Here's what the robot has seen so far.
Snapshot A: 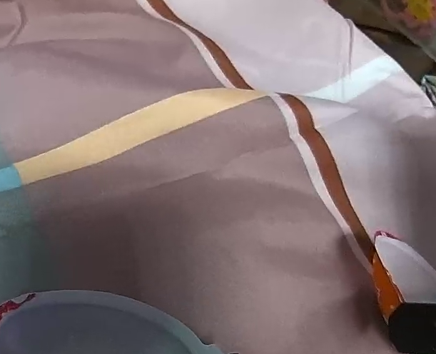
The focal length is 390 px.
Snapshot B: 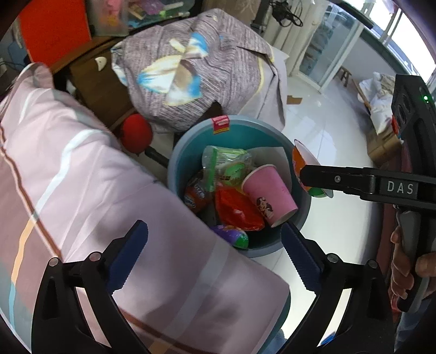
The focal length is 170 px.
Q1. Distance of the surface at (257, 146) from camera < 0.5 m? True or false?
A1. true

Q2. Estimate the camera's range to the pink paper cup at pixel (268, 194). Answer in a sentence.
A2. In camera coordinates, the pink paper cup at pixel (268, 194) has a depth of 0.244 m.

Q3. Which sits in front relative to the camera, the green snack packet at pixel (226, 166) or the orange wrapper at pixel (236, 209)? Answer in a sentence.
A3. Of the two, the green snack packet at pixel (226, 166) and the orange wrapper at pixel (236, 209), the one nearest the camera is the orange wrapper.

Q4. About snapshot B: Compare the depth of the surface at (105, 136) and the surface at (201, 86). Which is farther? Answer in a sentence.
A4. Of the surface at (105, 136) and the surface at (201, 86), the one farther from the camera is the surface at (201, 86).

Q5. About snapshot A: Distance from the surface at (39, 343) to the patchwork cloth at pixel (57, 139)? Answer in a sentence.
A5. The patchwork cloth at pixel (57, 139) and the surface at (39, 343) are 0.103 m apart.

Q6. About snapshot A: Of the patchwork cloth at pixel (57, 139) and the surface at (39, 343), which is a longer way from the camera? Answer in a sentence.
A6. As for the patchwork cloth at pixel (57, 139) and the surface at (39, 343), the farther away is the patchwork cloth at pixel (57, 139).

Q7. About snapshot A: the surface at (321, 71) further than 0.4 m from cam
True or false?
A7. false

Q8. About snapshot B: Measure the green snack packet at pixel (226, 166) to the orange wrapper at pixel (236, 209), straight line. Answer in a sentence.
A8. Measured in 3D, the distance from the green snack packet at pixel (226, 166) to the orange wrapper at pixel (236, 209) is 0.081 m.

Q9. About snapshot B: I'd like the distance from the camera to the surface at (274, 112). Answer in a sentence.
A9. The picture puts the surface at (274, 112) at a depth of 0.538 m.

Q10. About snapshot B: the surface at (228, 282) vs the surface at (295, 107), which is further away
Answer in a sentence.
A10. Comparing the surface at (295, 107) and the surface at (228, 282), the more distant object is the surface at (295, 107).

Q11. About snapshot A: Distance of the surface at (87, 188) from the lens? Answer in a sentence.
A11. The surface at (87, 188) is at a depth of 0.159 m.

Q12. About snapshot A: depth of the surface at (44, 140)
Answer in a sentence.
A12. The surface at (44, 140) is at a depth of 0.166 m.

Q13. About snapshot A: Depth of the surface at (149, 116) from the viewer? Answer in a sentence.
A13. The z-distance from the camera to the surface at (149, 116) is 0.180 m.

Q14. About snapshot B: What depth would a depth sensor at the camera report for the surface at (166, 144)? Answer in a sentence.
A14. By my estimate, the surface at (166, 144) is 0.753 m from the camera.

